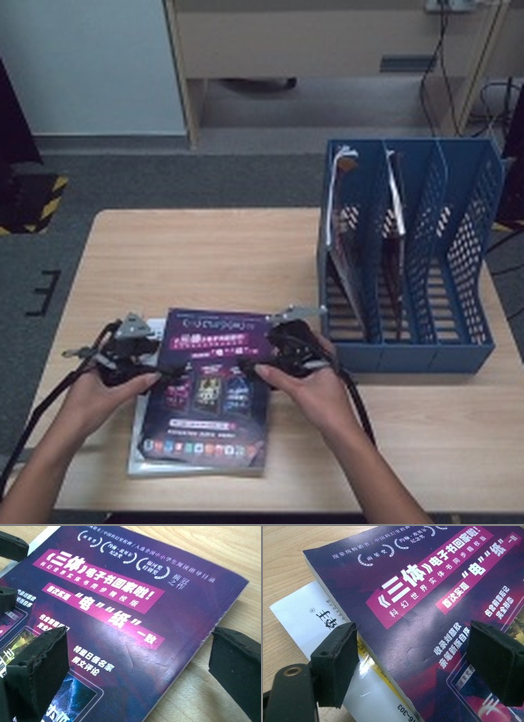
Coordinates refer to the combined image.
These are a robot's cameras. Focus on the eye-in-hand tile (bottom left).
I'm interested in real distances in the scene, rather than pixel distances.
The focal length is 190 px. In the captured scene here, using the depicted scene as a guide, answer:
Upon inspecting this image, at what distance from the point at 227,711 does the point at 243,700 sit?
0.177ft

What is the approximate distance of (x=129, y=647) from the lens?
0.123 meters

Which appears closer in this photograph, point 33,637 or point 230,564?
point 33,637

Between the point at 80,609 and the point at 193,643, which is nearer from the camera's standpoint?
the point at 193,643

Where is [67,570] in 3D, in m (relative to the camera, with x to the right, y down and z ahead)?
(-0.057, -0.048, 0.169)

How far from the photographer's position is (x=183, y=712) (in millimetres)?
124

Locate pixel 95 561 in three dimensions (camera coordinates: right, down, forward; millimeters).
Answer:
(-31, -55, 167)

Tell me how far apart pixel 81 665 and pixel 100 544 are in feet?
0.373

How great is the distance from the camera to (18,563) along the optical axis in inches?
7.41

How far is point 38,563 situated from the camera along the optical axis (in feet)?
0.596

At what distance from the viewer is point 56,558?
180 millimetres

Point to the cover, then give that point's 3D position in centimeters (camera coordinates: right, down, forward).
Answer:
(122, 598), at (-0.6, -1.9, 14.2)

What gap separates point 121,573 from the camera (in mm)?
154

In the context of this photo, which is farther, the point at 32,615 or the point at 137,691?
the point at 32,615

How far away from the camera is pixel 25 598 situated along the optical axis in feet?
0.540

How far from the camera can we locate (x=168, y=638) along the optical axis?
121mm

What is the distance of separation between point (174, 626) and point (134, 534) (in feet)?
0.327
